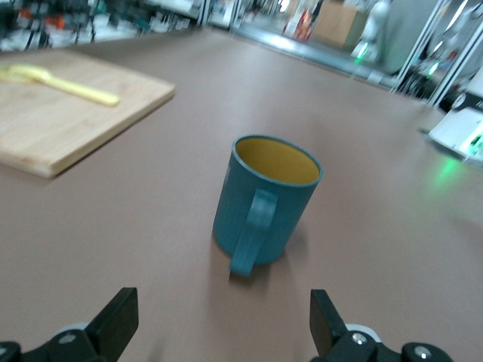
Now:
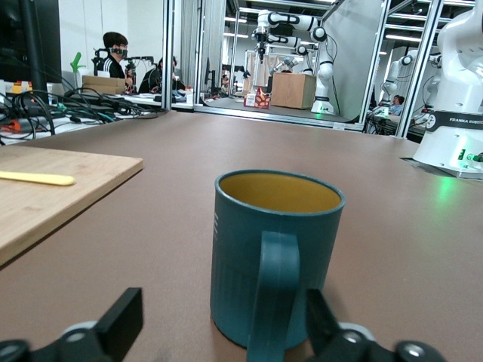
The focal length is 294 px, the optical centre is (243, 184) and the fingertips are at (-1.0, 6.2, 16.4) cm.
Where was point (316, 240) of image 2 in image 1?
[291, 202]
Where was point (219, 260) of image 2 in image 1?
[225, 199]
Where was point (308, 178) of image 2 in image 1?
[304, 151]
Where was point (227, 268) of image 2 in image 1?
[229, 205]
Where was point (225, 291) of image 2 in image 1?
[225, 219]
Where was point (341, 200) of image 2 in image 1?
[319, 176]
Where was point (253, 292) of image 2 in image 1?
[243, 224]
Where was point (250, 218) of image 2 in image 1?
[250, 178]
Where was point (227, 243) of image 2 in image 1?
[232, 190]
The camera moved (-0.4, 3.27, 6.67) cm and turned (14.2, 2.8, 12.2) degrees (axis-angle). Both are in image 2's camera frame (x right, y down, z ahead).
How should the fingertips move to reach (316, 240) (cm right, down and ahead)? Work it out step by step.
Same point in image 1: (291, 202)
Lens distortion: small
Without the rotation = (291, 202) rotated by (-14.2, -2.8, -12.2) degrees = (289, 267)
Disparity in x = 289 - 316 = -27 px
Pixels from centre = 289 - 243 = 46 px
Depth = (focal length * move right - pixels from centre * move ahead) / disparity = (294 * (-0.4) - 46 * 6.67) / (-27) = (-117.6 - 306.82) / (-27) = -424.42 / (-27) = 15.7 cm
Right of the camera = (x - centre x) * depth / focal length = (316 - 243) * 15.7 / 294 = 3.9 cm
Down from the camera = (y - centre y) * depth / focal length = (240 - 184) * 15.7 / 294 = 3.0 cm
Offset = (right, down, depth) - fingertips = (3.9, 3.0, 15.7) - (-1.0, 6.2, 16.4) = (4.9, -3.2, -0.7) cm
If I closed now, would that point be between the fingertips? no
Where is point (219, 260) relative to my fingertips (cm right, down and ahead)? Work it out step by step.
Same point in image 1: (225, 199)
Lens distortion: small, but the point shifts too little to triangulate reliably
Depth ≈ 17.6 cm
Right of the camera = (x - centre x) * depth / focal length = (219 - 243) * 17.6 / 294 = -1.4 cm
Down from the camera = (y - centre y) * depth / focal length = (260 - 184) * 17.6 / 294 = 4.5 cm
Offset = (right, down, depth) - fingertips = (-1.4, 4.5, 17.6) - (-1.0, 6.2, 16.4) = (-0.4, -1.7, 1.2) cm
If I closed now, would that point be between the fingertips? maybe
